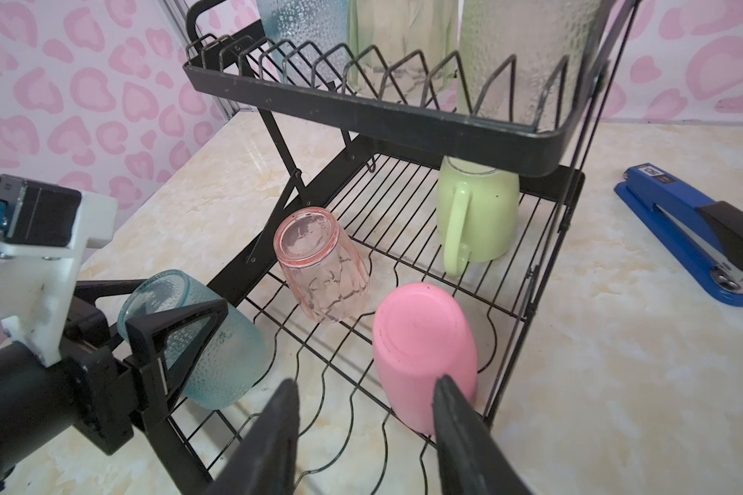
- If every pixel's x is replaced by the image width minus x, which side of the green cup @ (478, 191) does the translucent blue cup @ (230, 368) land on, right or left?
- Right
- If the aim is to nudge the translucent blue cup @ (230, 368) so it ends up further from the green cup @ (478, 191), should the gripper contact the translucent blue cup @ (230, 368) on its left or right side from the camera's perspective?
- Right
